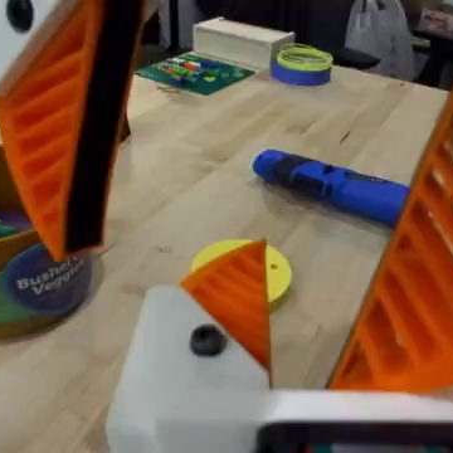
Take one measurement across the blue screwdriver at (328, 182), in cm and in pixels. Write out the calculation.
True size ≈ 4.1 cm
Edges: (323, 201), (334, 166)
Size in pixels = √((334 − 323)² + (201 − 166)²) = 37 px
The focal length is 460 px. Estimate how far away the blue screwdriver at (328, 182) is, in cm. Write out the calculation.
Distance = focal length × true size ÷ size in pixels = 460 × 4.1 ÷ 37 = 51.0 cm
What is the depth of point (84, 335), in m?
0.349
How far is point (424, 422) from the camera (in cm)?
8.6
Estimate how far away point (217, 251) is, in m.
0.418
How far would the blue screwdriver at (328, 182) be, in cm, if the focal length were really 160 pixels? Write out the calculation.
Distance = focal length × true size ÷ size in pixels = 160 × 4.1 ÷ 37 = 17.7 cm
